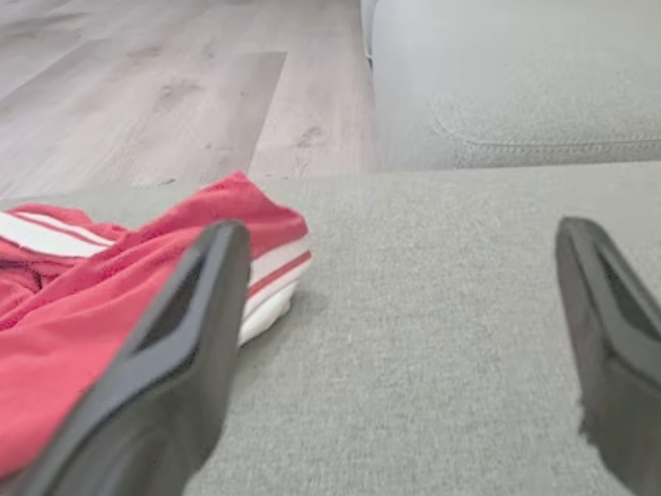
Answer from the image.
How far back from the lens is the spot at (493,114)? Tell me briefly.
70.6 cm.
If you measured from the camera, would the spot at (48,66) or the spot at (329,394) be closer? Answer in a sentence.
Pretty sure it's the spot at (329,394).
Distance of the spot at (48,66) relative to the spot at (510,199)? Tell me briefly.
Roughly 225.5 cm.
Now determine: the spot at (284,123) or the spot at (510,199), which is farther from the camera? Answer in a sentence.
The spot at (284,123) sits farther back.
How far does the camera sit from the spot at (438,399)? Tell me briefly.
Close to 28.6 cm.
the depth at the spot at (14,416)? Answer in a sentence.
It's roughly 26.9 cm from the lens.
